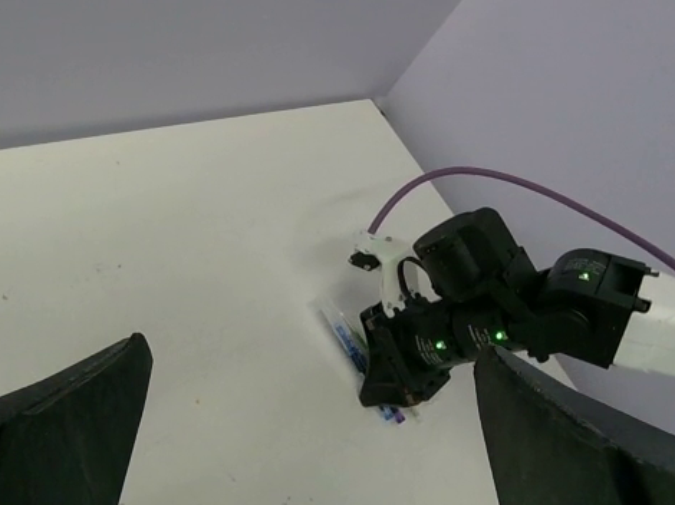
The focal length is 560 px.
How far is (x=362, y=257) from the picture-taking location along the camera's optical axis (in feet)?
1.73

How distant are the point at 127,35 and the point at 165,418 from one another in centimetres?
34.6

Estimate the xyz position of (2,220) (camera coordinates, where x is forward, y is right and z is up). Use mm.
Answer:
(495, -297, 28)

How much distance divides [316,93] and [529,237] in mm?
376

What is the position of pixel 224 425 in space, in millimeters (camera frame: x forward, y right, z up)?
(500, -102, -157)

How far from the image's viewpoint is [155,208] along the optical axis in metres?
0.59

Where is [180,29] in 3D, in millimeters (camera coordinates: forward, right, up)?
(551, -151, 214)

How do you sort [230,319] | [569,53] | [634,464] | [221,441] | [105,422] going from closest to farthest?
[634,464], [105,422], [221,441], [230,319], [569,53]

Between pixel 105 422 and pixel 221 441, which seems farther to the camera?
pixel 221 441

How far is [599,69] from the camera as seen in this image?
2.372 ft

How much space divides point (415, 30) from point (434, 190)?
22.9 cm

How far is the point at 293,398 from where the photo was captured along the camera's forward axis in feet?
1.81

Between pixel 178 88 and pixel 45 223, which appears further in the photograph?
pixel 178 88

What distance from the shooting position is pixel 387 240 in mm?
536

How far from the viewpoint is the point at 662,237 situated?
0.72 m

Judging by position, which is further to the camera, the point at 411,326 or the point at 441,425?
the point at 441,425

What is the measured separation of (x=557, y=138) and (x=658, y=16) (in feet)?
0.58

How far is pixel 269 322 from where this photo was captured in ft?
1.92

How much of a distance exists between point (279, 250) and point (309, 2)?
274 millimetres

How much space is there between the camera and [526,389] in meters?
0.11

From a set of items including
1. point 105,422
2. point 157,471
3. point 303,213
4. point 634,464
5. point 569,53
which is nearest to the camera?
point 634,464

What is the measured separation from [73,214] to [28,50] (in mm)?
146

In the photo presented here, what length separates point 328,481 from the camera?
52.3cm
